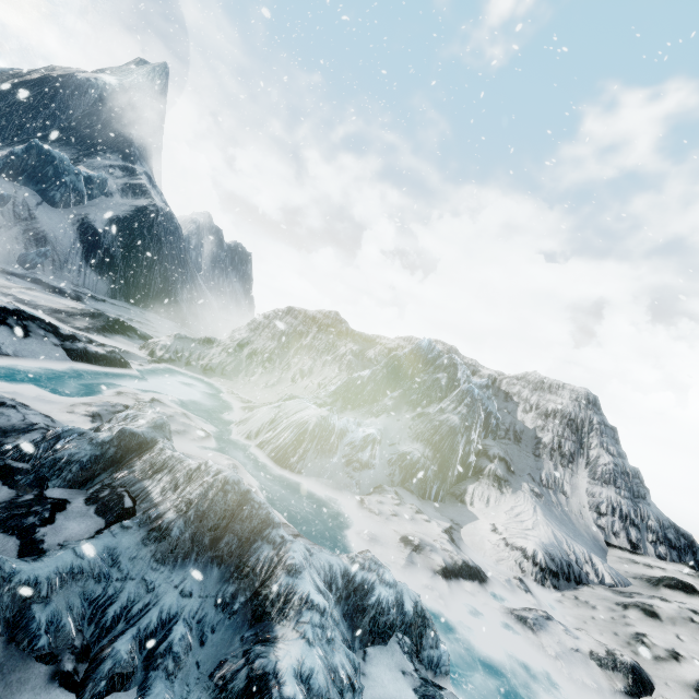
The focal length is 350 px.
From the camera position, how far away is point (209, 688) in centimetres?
261

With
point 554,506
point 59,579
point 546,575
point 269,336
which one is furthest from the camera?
point 269,336

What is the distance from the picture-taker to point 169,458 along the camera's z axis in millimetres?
3949

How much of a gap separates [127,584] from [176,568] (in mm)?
382

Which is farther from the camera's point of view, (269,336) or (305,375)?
(269,336)

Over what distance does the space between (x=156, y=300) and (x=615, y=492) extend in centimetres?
3532

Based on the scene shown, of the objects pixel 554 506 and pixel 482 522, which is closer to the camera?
pixel 482 522

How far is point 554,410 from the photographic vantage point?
1404 centimetres

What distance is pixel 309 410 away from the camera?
32.0 ft

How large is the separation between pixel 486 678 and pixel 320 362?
1367 cm

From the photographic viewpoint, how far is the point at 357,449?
9.60 metres

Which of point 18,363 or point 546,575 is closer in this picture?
point 546,575

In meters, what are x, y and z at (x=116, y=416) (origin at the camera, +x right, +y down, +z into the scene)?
(-3.10, 0.89, 4.65)

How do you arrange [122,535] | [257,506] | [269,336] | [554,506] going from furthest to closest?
[269,336] → [554,506] → [257,506] → [122,535]

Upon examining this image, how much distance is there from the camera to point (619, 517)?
10922 mm

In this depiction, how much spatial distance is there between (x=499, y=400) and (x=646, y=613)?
32.1 feet

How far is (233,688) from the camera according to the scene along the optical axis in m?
2.58

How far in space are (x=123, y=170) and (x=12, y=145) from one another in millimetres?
10200

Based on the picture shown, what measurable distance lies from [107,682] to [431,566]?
5109mm

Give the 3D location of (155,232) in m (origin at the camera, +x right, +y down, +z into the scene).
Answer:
(-19.12, -11.58, 34.47)

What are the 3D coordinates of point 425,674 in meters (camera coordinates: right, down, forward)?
(0.77, 3.28, 3.53)

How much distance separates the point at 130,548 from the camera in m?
3.10

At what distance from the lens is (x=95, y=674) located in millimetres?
2330
